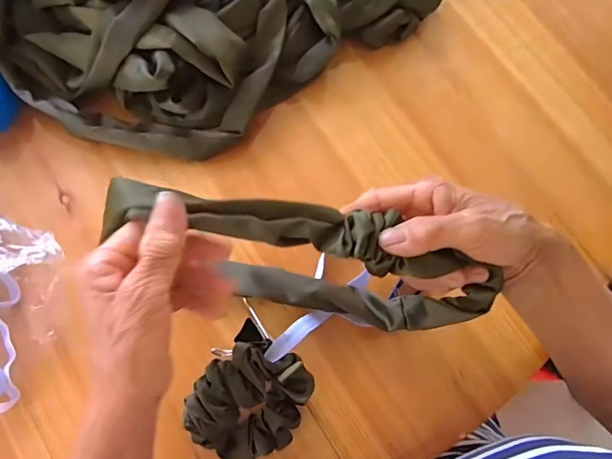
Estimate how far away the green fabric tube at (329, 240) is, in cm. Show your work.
Opposite edges: (105, 202), (499, 293)
Real size ~ 27.1 cm
Size in pixels = sqrt((499 - 105)**2 + (293 - 202)**2) = 404 px
Focal length ~ 450 px
Depth = focal length * real size / size in pixels = 450 * 27.1 / 404 = 30.2 cm
